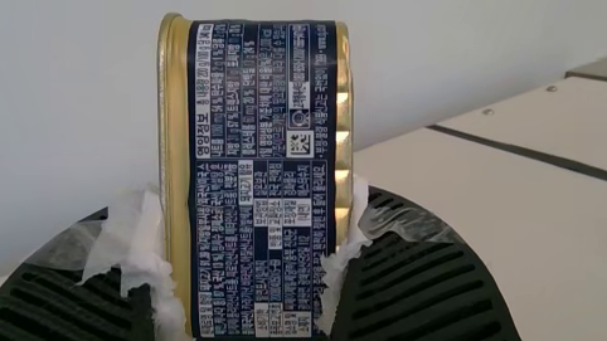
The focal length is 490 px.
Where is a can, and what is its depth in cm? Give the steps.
Location: (221, 137)
Opposite edges: (159, 178), (351, 178)
Apparent size = 351 - 159 = 192 px
Physical size: about 4.4 cm
Depth = focal length * physical size / apparent size = 490 * 4.4 / 192 = 11.2 cm
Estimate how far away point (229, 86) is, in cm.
11.1
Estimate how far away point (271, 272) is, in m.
0.114
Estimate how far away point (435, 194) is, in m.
0.460
